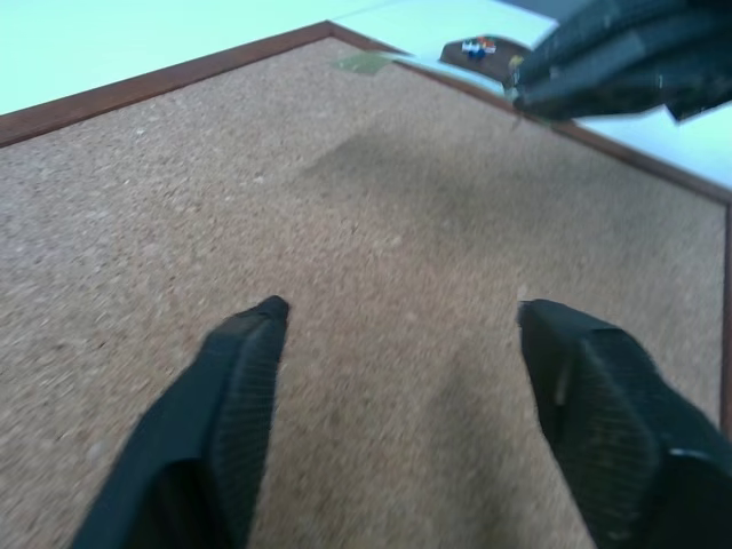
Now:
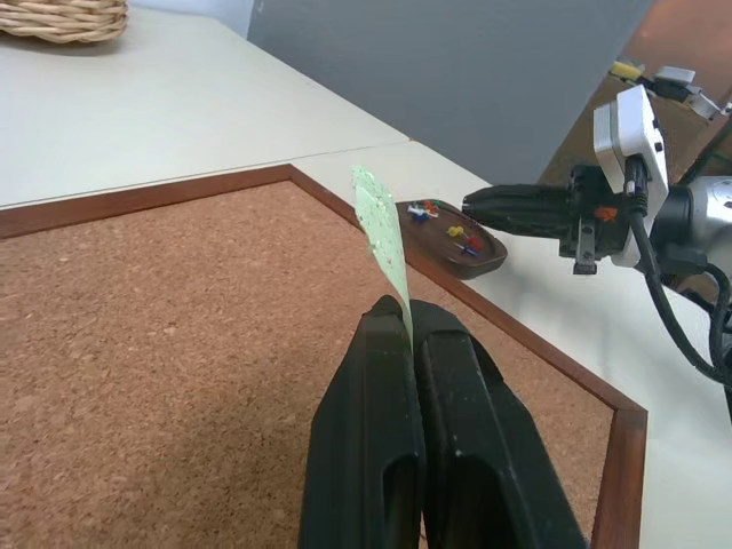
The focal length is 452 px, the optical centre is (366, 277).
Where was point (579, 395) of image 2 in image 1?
[685, 196]
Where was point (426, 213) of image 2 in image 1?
[482, 48]
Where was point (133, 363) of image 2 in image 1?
[234, 210]
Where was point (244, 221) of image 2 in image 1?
[298, 78]
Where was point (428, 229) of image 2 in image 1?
[487, 64]
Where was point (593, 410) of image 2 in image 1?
[703, 207]
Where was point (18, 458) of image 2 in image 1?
[162, 292]
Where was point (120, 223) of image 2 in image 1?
[180, 96]
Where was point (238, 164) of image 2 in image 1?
[274, 33]
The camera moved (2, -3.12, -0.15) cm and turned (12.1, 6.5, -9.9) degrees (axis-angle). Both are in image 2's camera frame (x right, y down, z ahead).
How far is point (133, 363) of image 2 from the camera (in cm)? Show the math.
In image 1: (234, 210)
Lens distortion: small
With the camera's turn undone = (234, 210) rotated by (-12.1, -6.5, 9.9) degrees = (184, 278)
Shift in y = 278 - 363 = -85 px
Pixels from centre = 278 - 277 = 1 px
Depth = (focal length * move down - pixels from centre * move ahead) / shift = (452 * (-3.12) - 1 * (-0.15)) / (-85) = (-1410.24 - (-0.15)) / (-85) = -1410.09 / (-85) = 16.6 cm
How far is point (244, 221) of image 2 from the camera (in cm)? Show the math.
In image 1: (298, 78)
Lens distortion: small
With the camera's turn undone = (298, 78) rotated by (-12.1, -6.5, 9.9) degrees = (277, 168)
Shift in y = 168 - 221 = -53 px
Pixels from centre = 168 - 277 = -109 px
Depth = (focal length * move down - pixels from centre * move ahead) / shift = (452 * (-3.12) - (-109) * (-0.15)) / (-53) = (-1410.24 - 16.35) / (-53) = -1426.59 / (-53) = 26.9 cm
